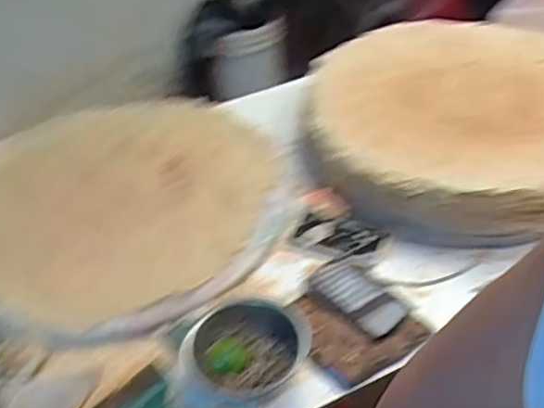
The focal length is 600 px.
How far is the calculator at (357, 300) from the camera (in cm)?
92.7
